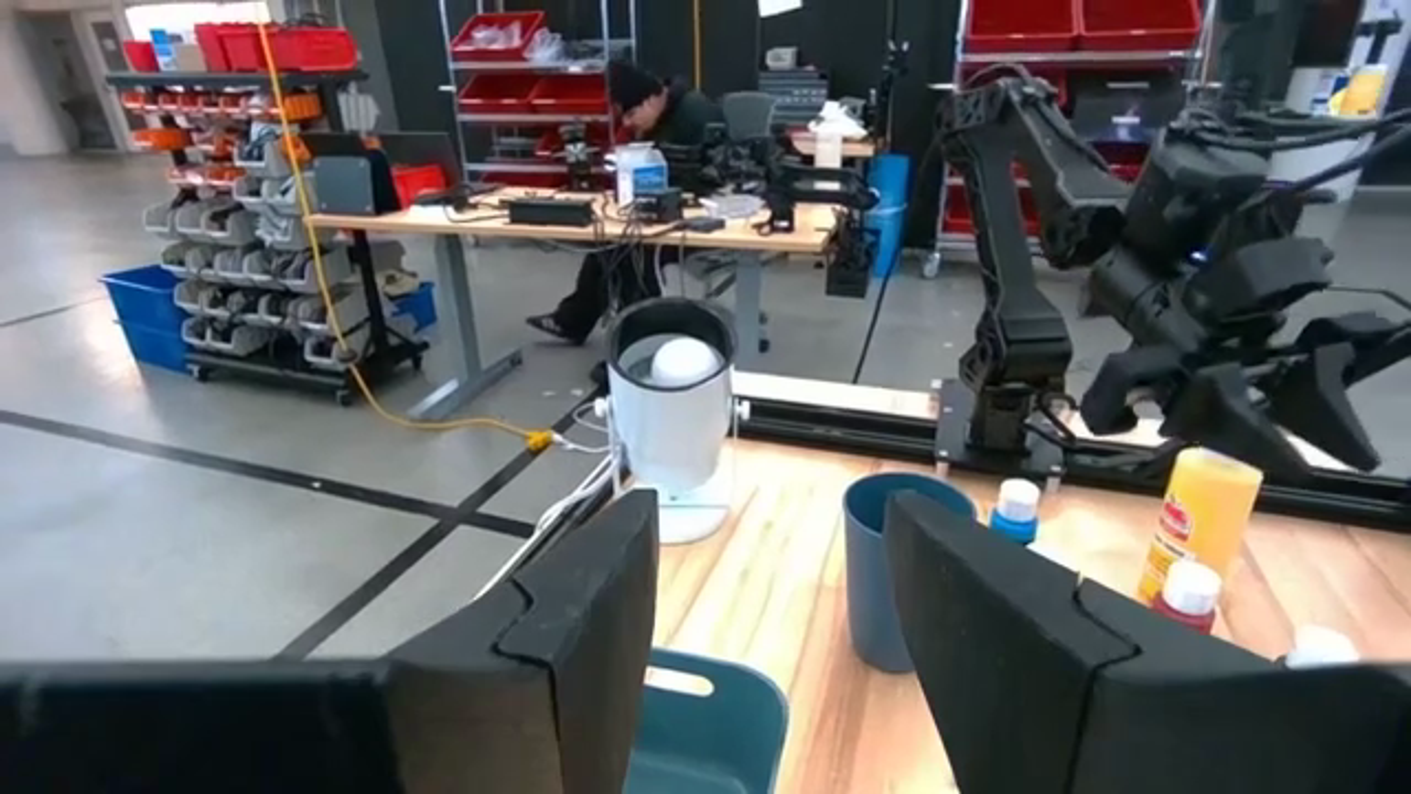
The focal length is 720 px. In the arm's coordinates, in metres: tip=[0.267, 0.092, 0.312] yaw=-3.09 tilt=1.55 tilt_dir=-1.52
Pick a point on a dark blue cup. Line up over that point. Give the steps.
Dark blue cup: at (874, 625)
Going straight down, the gripper lands: below the picture
Error right in the picture: about 0.093 m
Error up in the picture: about 0.298 m
Picture right, in the arm's axes = (cos(yaw), sin(yaw)) = (cos(-3.09), sin(-3.09)) = (-0.999, -0.052)
Picture up, in the arm's axes = (-sin(yaw), cos(yaw)) = (0.052, -0.999)
Move = error right * picture right + error up * picture up = 0.093 * (-0.999, -0.052) + 0.298 * (0.052, -0.999) = (-0.077, -0.303) m
New position = tip + move = (0.267, 0.092) + (-0.077, -0.303) = (0.190, -0.211) m
Length of the move = sqrt((-0.077)^2 + (-0.303)^2) = 0.313 m
Lined up already (within 0.02 m)? 0.313 >= 0.02, so no
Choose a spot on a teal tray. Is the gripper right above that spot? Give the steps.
Teal tray: at (708, 748)
Going straight down, the gripper lands: below the picture
Error right in the picture: about -0.018 m
Error up in the picture: about 0.221 m
Picture right, in the arm's axes = (cos(yaw), sin(yaw)) = (cos(-3.09), sin(-3.09)) = (-0.999, -0.052)
Picture up, in the arm's axes = (-sin(yaw), cos(yaw)) = (0.052, -0.999)
Move = error right * picture right + error up * picture up = -0.018 * (-0.999, -0.052) + 0.221 * (0.052, -0.999) = (0.029, -0.220) m
New position = tip + move = (0.267, 0.092) + (0.029, -0.220) = (0.296, -0.128) m
Length of the move = sqrt(0.029^2 + (-0.220)^2) = 0.222 m
Lined up (within 0.02 m)? 0.222 >= 0.02, so no
